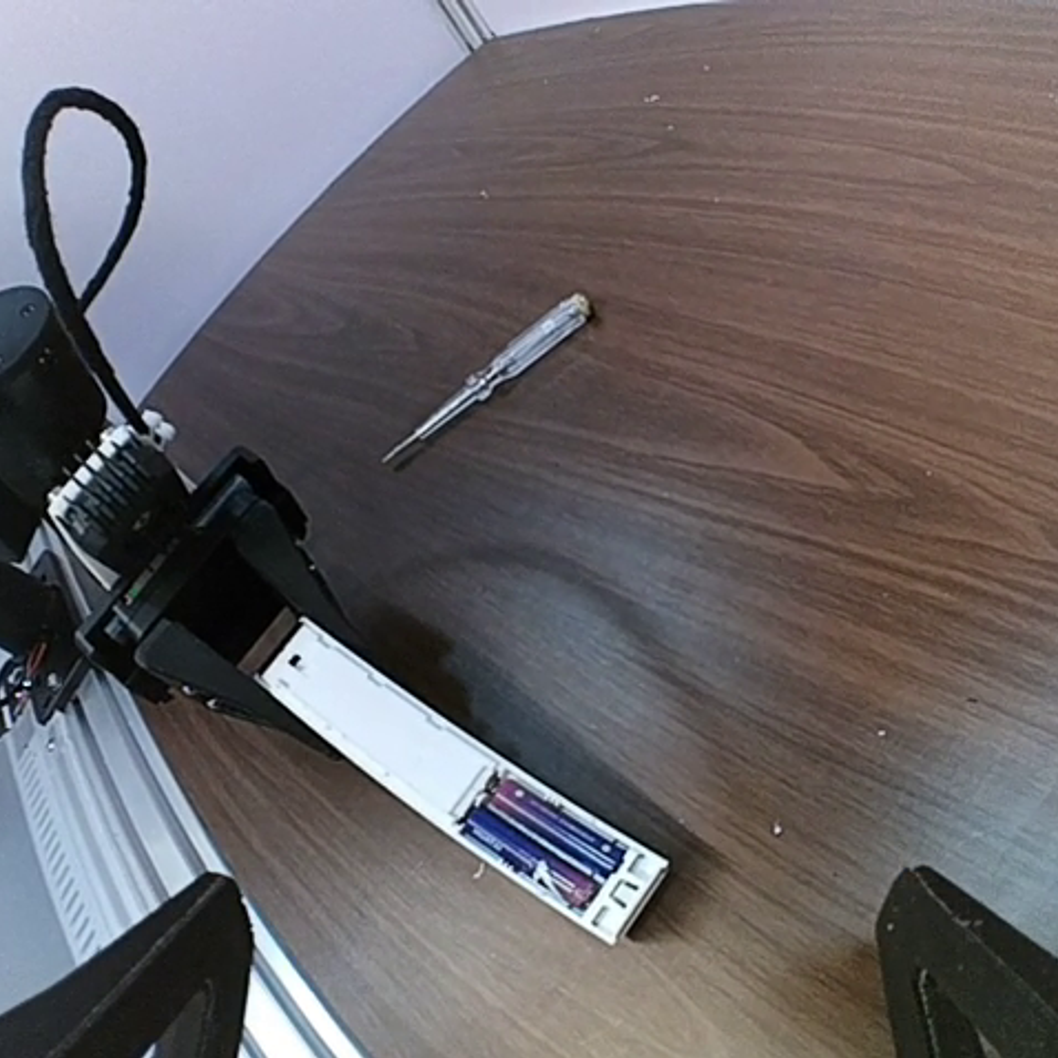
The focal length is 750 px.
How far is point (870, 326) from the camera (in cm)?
28.5
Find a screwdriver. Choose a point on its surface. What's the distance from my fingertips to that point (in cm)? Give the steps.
Where the fingertips would meet: at (567, 929), depth ≈ 9.2 cm
Screwdriver: at (572, 315), depth ≈ 36.5 cm
Forward = object depth − fingertip depth = 36.5 − 9.2 = 27.3 cm
Right of the fingertips ≈ 0.7 cm
Down from the fingertips ≈ -16.0 cm
Total distance = √(forward² + right² + down²) = √(27.3² + 0.7² + (-16.0)²) = 31.7 cm
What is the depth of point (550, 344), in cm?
36.8
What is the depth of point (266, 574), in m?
0.25
